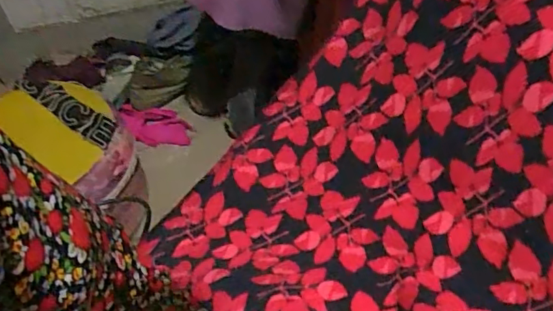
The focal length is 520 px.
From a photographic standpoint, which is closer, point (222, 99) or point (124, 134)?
point (124, 134)

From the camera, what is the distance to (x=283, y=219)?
1.315 ft

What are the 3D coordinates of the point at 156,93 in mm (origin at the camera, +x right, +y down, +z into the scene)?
(-233, -121, 1019)

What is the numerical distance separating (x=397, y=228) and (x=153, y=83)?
760mm

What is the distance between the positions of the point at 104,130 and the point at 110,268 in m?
0.549

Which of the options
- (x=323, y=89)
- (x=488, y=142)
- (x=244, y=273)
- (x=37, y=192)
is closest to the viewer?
(x=37, y=192)

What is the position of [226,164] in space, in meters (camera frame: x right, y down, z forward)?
(-0.042, 0.008, 0.434)

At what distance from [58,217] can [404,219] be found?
215 mm

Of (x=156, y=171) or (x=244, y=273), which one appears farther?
(x=156, y=171)

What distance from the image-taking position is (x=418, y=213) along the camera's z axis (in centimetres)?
34.6

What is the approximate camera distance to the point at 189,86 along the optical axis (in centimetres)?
101.1

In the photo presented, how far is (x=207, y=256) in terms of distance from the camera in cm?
40.0

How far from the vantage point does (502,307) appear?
0.298m

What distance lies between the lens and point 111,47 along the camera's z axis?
102.3 centimetres

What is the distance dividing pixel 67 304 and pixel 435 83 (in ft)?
0.823

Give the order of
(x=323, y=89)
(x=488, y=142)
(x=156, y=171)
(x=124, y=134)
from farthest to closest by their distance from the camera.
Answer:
(x=156, y=171)
(x=124, y=134)
(x=323, y=89)
(x=488, y=142)

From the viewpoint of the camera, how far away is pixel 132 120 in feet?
3.308

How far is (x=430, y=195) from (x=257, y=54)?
702 mm

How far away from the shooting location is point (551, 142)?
0.879 ft

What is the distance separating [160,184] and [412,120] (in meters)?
0.712

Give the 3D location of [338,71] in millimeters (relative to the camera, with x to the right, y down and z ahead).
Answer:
(49, -66, 414)

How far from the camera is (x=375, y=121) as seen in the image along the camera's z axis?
1.231 feet
